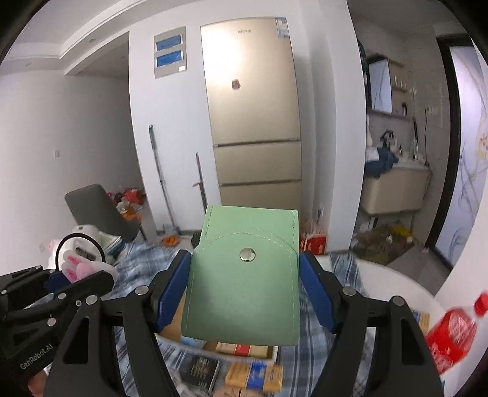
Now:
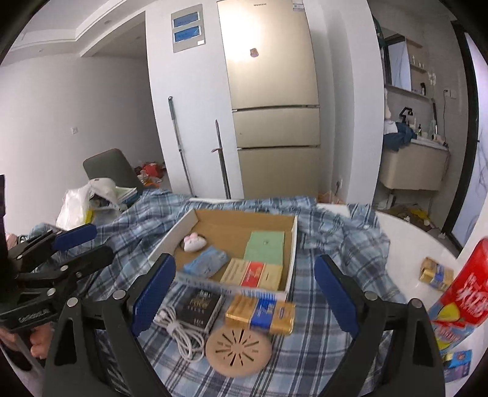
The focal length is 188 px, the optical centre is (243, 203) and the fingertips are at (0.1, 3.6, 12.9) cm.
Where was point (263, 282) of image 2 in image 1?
[253, 349]
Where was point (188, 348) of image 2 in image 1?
out of view
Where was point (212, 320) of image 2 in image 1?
[214, 380]
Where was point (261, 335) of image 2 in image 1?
[256, 393]
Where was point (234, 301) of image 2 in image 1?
[230, 368]
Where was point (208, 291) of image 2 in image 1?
[206, 358]
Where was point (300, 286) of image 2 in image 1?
[286, 351]
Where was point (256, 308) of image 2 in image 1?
[250, 373]
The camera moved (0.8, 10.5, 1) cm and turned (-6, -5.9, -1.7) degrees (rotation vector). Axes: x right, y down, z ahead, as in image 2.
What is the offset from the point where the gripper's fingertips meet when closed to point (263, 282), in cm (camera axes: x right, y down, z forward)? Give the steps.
Same point in image 1: (253, 349)
Lens distortion: too large to triangulate
Depth ≈ 25.8 cm
Right of the camera ≈ 2.9 cm
Down from the camera ≈ 11.5 cm
From the fingertips = (right, down, depth) − fingertips = (2.9, 11.5, 25.8) − (0.1, 3.6, 12.9) = (2.8, 7.9, 12.9) cm
If I closed now, would that point be between the fingertips? no
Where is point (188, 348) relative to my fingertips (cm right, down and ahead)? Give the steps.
Same point in image 1: out of view, so can't triangulate
Depth ≈ 18.1 cm
Right of the camera ≈ -7.0 cm
Down from the camera ≈ 18.7 cm
From the fingertips = (right, down, depth) − fingertips = (-7.0, 18.7, 18.1) − (0.1, 3.6, 12.9) = (-7.1, 15.1, 5.2) cm
If I closed now, would that point be between the fingertips? no
